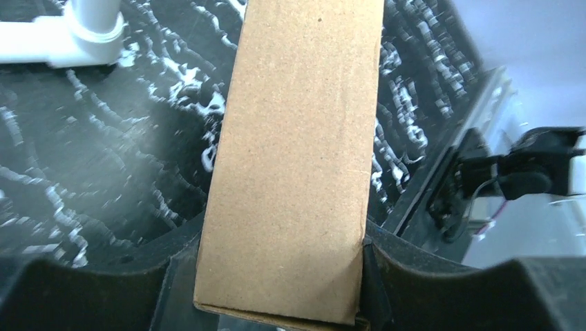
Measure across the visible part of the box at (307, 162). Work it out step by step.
Real span: about 5.0 cm
Edge pixels: (216, 157), (370, 166)
Span in the image = sqrt((370 - 216)^2 + (166 - 157)^2) = 154 px
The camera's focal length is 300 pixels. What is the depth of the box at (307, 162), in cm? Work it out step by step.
Distance from the camera = focal length * real span / span in the image = 300 * 5.0 / 154 = 9.7 cm
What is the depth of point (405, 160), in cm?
42.0
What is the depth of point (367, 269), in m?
0.089
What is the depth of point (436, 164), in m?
0.455
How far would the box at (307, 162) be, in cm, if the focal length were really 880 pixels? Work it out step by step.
Distance from the camera = focal length * real span / span in the image = 880 * 5.0 / 154 = 28.6 cm
